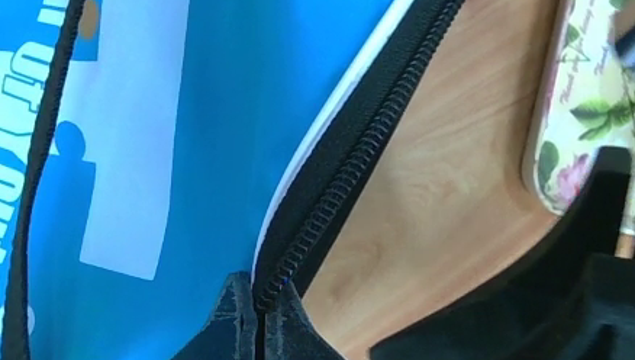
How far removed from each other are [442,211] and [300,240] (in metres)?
0.20

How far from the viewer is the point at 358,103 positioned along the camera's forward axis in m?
0.13

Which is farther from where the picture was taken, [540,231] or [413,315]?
[540,231]

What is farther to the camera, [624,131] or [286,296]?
[624,131]

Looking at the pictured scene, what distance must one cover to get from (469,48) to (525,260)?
13.6 cm

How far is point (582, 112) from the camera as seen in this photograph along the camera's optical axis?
34.3cm

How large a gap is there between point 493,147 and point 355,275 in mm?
97

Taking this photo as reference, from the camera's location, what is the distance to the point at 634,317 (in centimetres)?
14.0

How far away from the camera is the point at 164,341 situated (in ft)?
0.51

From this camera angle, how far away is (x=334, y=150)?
0.13 m

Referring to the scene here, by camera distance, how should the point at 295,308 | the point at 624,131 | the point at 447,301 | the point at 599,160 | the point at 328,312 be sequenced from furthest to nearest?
the point at 624,131, the point at 447,301, the point at 328,312, the point at 599,160, the point at 295,308

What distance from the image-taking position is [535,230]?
13.42 inches

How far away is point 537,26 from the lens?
1.088 ft

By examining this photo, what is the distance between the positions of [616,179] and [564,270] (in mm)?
33

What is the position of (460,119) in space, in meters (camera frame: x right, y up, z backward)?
(0.069, 0.029, -0.316)

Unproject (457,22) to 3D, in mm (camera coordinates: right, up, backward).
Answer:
(66, 75, -312)

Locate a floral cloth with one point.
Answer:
(612,34)

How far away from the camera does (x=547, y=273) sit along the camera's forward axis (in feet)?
0.68
